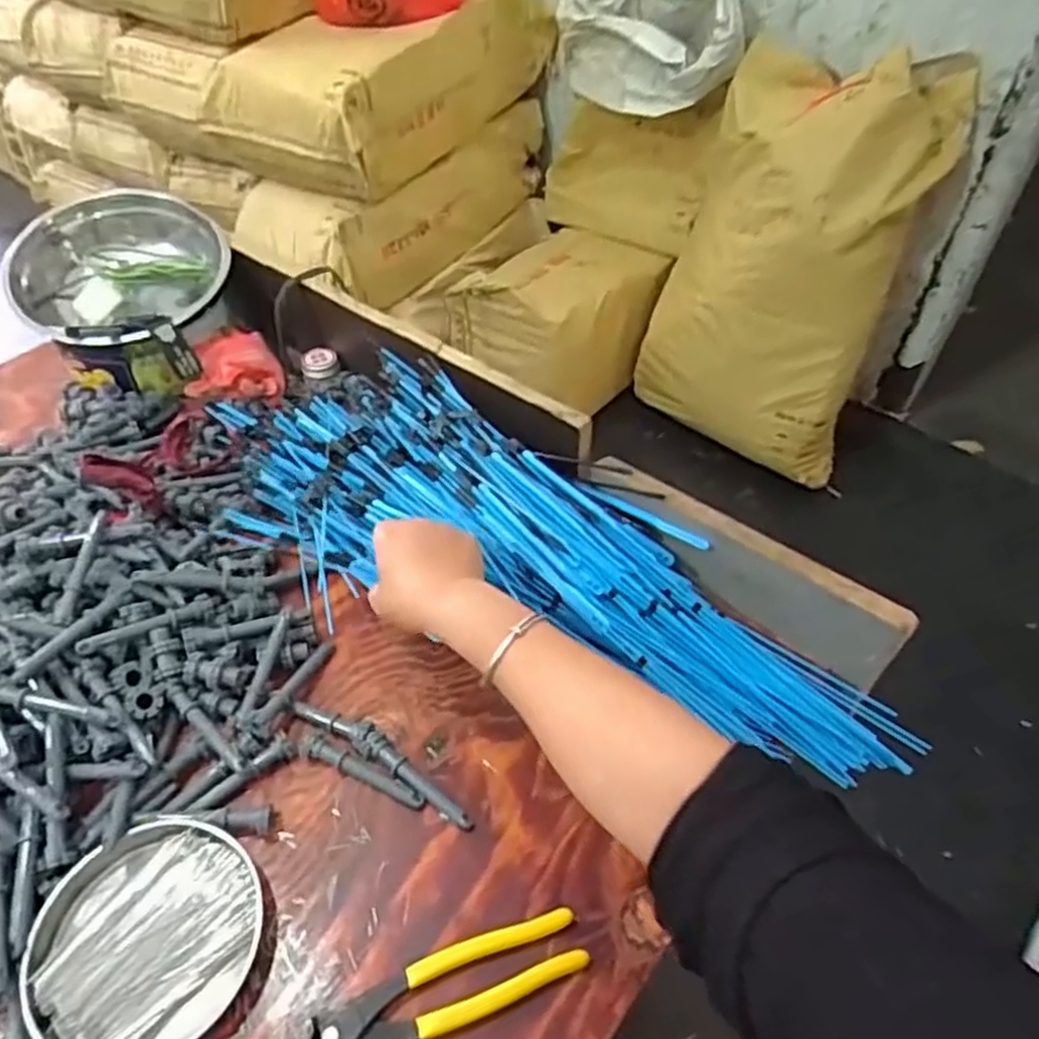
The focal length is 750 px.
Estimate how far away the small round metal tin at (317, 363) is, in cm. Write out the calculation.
Opposite edges: (300, 363), (340, 363)
Physical size ~ 4.5 cm
Size in the image = 340 - 300 = 40 px
Depth = focal length * physical size / size in the image = 750 * 4.5 / 40 = 84.4 cm
